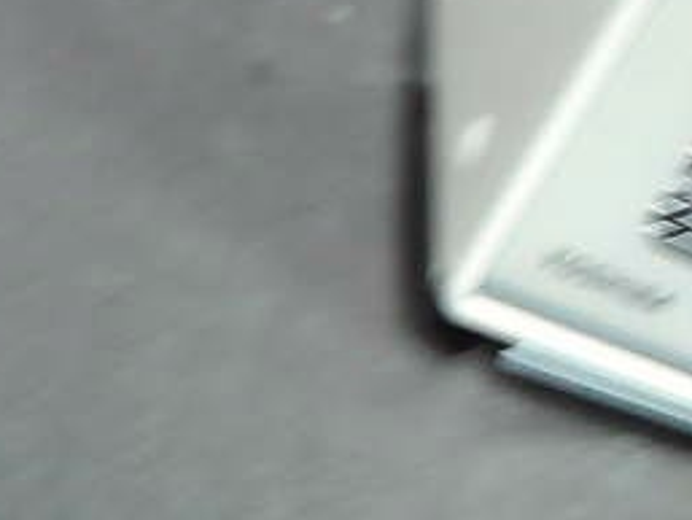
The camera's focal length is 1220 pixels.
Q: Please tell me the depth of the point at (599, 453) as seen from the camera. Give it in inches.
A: Along the camera's viewing axis, the point at (599, 453) is 14.8in out.
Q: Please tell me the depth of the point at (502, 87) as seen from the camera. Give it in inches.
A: Along the camera's viewing axis, the point at (502, 87) is 14.4in out.
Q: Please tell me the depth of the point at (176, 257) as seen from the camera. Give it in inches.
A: Along the camera's viewing axis, the point at (176, 257) is 14.4in out.
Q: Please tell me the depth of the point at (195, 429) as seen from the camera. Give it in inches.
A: Along the camera's viewing axis, the point at (195, 429) is 12.4in out.
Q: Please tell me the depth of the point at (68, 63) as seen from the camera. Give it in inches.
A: Along the camera's viewing axis, the point at (68, 63) is 16.8in out.
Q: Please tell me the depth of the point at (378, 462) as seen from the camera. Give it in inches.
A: Along the camera's viewing axis, the point at (378, 462) is 13.1in out.
